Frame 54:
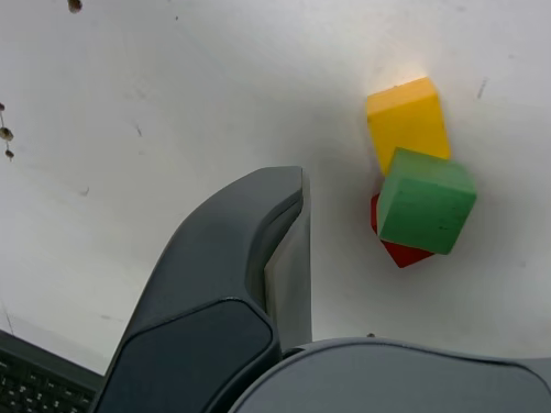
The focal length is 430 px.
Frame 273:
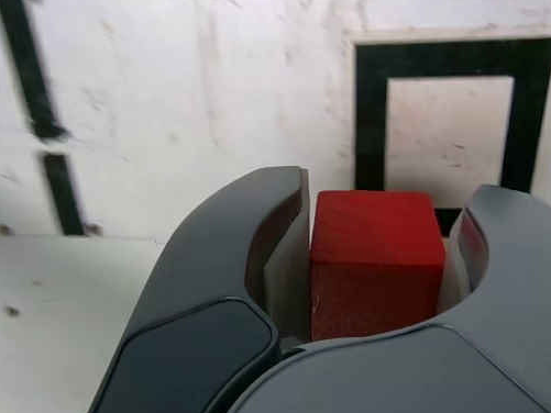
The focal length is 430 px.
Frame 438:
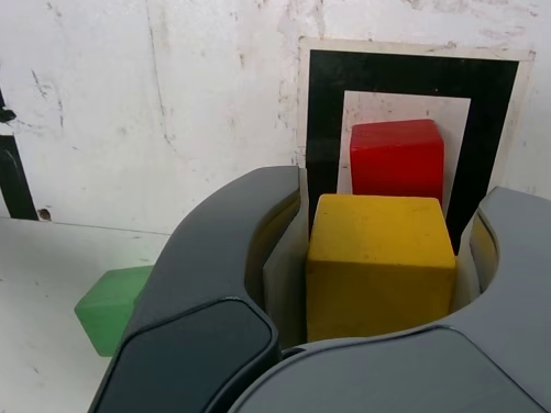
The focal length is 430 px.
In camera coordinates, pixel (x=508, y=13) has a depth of 7.4 in.
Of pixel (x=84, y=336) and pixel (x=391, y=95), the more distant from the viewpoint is pixel (x=84, y=336).
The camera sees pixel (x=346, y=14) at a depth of 7.9 in.
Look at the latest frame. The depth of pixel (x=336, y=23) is 8.0 in.
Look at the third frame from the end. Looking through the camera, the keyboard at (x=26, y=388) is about 18.1 in away.
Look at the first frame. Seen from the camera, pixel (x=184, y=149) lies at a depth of 12.2 in.
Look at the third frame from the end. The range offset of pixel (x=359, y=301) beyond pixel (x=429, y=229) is 4.9 in.
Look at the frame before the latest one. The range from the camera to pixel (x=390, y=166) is 9.3 in.
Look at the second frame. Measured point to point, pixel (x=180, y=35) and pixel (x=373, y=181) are 5.1 in apart.
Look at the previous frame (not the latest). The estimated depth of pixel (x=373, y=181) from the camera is 9.4 in.
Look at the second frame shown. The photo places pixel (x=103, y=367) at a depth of 12.9 in.
